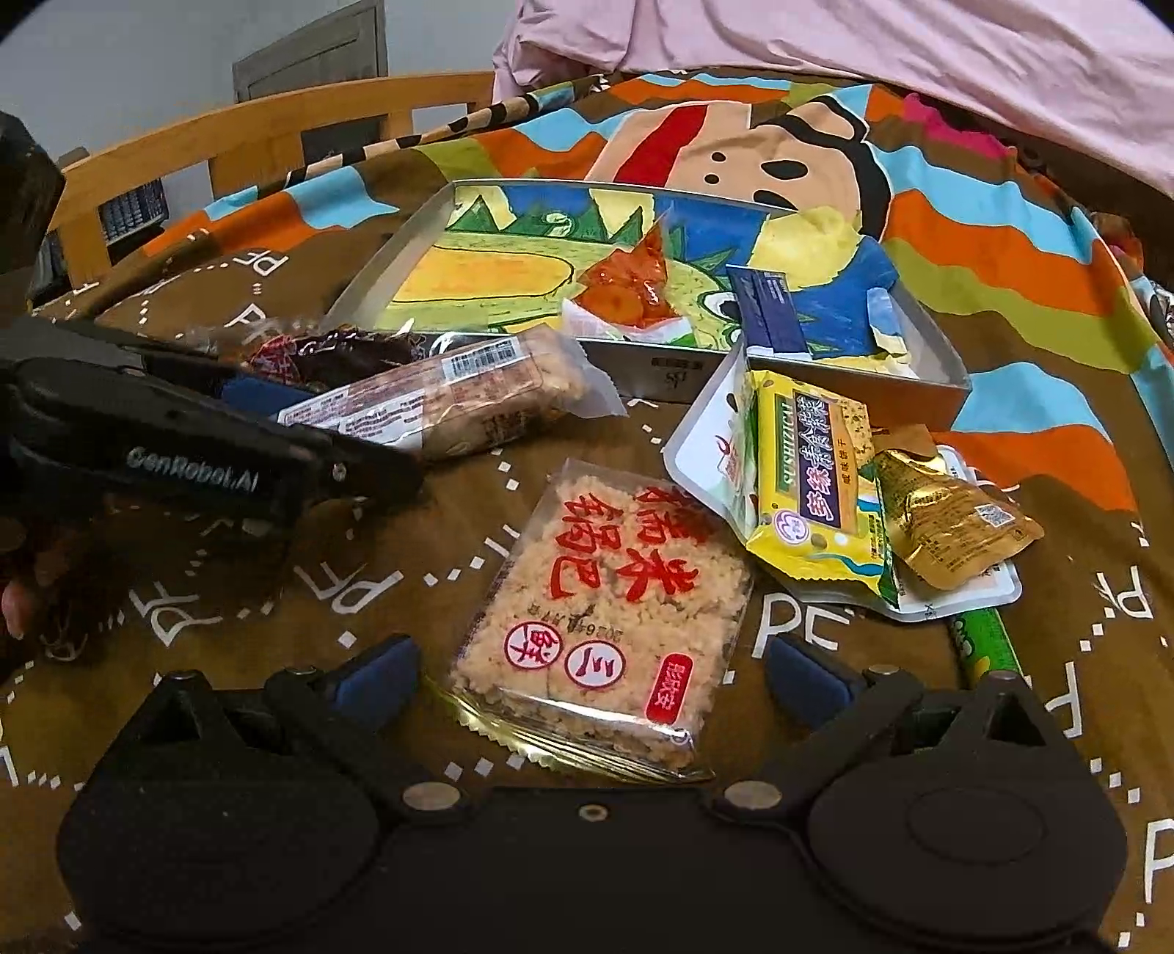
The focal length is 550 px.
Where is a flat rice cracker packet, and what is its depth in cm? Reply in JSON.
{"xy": [610, 595], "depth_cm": 16.2}
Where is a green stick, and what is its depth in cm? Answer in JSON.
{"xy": [982, 646], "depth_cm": 14.3}
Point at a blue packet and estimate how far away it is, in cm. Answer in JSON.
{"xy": [768, 310], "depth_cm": 32.2}
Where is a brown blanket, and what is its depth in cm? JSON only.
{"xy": [221, 586], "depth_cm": 15.6}
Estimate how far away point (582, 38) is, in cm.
62.3
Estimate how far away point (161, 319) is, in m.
0.23
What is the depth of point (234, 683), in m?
0.13
